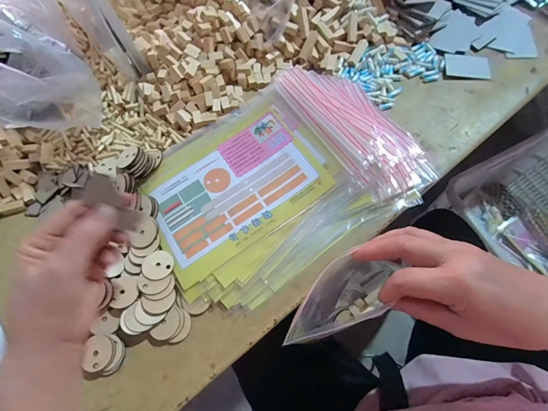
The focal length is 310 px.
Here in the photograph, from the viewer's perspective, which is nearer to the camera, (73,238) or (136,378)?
(73,238)

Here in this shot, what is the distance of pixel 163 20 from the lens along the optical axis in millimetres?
466

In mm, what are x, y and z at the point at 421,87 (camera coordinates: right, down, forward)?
(208, -167, 433)

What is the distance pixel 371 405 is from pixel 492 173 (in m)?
1.066

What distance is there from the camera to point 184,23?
17.72 inches

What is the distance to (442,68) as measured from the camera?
1.432ft

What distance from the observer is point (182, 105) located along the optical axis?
42.3 cm

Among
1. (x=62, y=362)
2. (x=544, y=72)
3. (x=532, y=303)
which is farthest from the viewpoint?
(x=544, y=72)

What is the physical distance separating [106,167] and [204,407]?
0.831m

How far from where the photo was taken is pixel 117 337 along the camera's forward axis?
324mm

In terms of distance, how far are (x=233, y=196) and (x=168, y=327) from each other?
15.9 cm

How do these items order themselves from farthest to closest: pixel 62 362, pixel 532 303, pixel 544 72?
pixel 544 72 > pixel 62 362 > pixel 532 303

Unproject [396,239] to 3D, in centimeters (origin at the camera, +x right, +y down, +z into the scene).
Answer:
(10.2, 2.8, 25.6)

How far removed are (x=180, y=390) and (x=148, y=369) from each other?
0.041 m

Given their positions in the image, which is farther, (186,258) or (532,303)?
(186,258)

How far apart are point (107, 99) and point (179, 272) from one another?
0.900 ft

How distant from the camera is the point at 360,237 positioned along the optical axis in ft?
1.160

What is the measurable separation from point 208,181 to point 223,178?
0.018 meters

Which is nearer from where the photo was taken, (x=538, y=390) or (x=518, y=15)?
(x=538, y=390)

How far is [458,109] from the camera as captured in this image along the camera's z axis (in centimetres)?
41.4

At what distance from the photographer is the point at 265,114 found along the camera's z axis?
1.301 ft

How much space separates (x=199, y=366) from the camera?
314 mm

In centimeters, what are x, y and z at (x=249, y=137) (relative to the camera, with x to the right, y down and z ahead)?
(-3.1, -8.7, 39.2)
